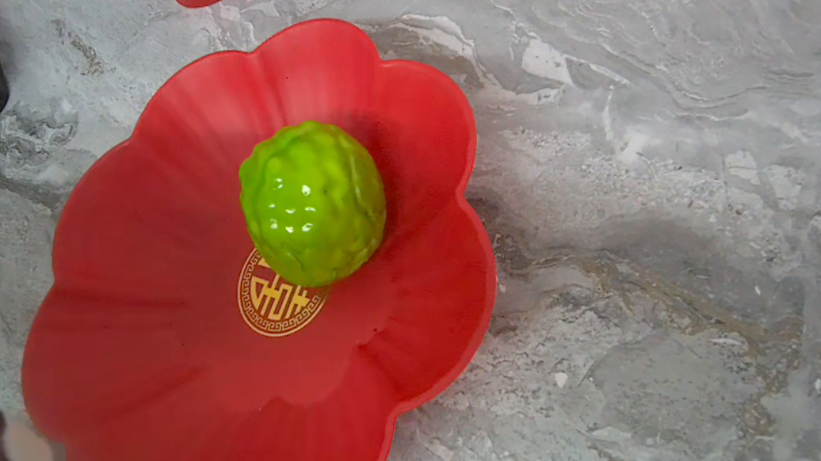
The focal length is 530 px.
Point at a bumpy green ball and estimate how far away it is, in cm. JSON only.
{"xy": [312, 202], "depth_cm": 23.4}
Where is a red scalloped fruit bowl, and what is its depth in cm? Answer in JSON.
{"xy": [146, 396], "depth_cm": 27.9}
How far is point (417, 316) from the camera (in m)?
0.250
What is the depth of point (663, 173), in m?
0.250
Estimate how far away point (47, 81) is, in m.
0.471
